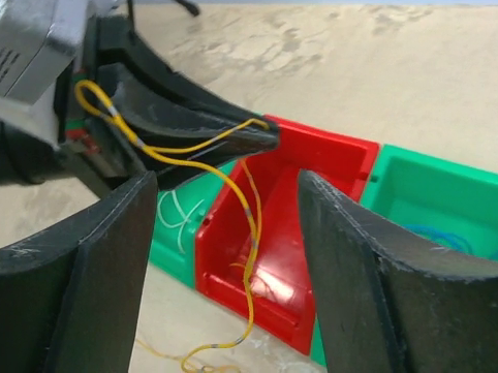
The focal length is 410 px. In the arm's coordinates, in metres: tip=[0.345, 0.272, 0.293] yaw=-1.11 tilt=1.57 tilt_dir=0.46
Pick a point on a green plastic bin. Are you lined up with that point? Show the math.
Green plastic bin: pixel (177, 225)
Spot straight below the gripper: (347, 342)
Offset right in the picture ~ -0.166 m
Offset up in the picture ~ 0.133 m
Picture right, in the arm's axes = (cos(yaw), sin(yaw)) = (cos(-1.11), sin(-1.11)) = (0.445, -0.896)
Picture up, in the arm's axes = (-sin(yaw), cos(yaw)) = (0.896, 0.445)
Move = offset right * picture right + offset up * picture up = -0.166 * (0.445, -0.896) + 0.133 * (0.896, 0.445) = (0.045, 0.208) m
New position = tip + move = (0.345, 0.272) + (0.045, 0.208) = (0.390, 0.480) m
Distance to move = sqrt(0.045**2 + 0.208**2) = 0.213 m
Lined up (within 0.02 m)? 0.213 >= 0.02, so no
